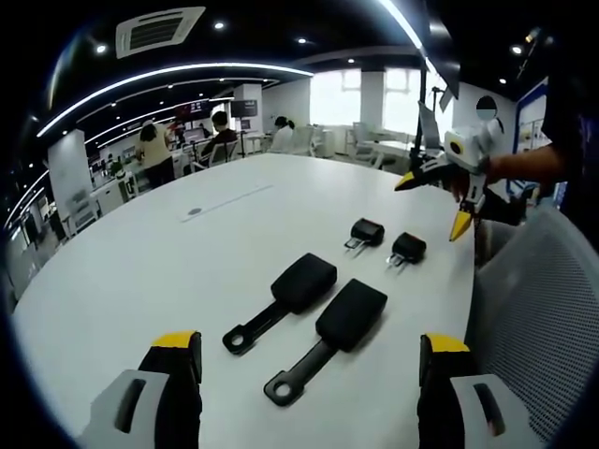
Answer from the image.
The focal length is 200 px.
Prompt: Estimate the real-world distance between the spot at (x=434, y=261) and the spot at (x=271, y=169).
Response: The distance is about 64.3 cm.

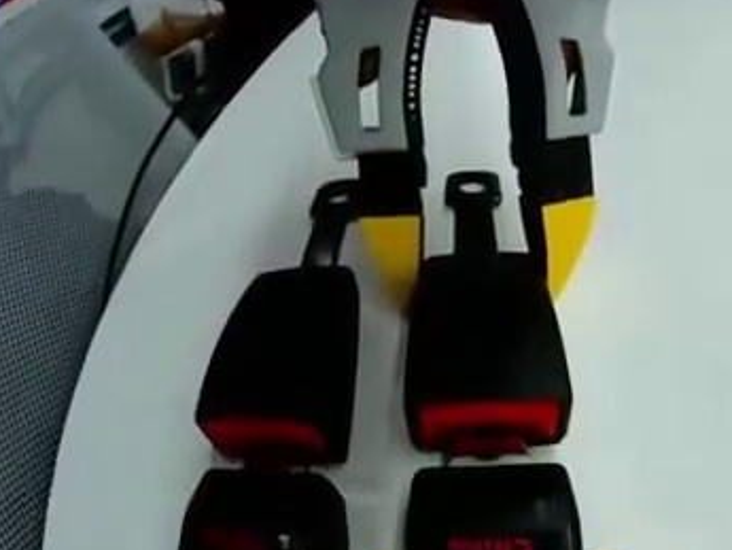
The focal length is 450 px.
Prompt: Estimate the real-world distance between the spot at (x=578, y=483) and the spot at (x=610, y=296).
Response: The distance is about 8.8 cm.

